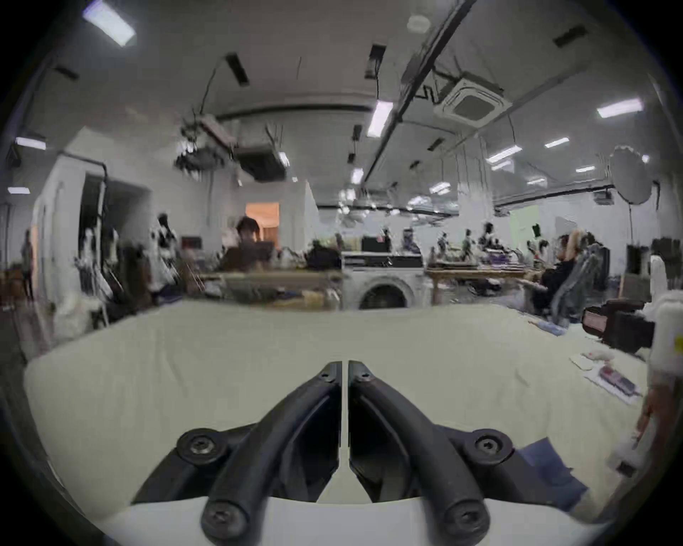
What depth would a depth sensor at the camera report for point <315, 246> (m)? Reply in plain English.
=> Maybe 1.39 m.
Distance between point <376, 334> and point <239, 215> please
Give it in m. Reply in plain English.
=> 6.38 m or so.
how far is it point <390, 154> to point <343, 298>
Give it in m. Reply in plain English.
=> I get 8.30 m.
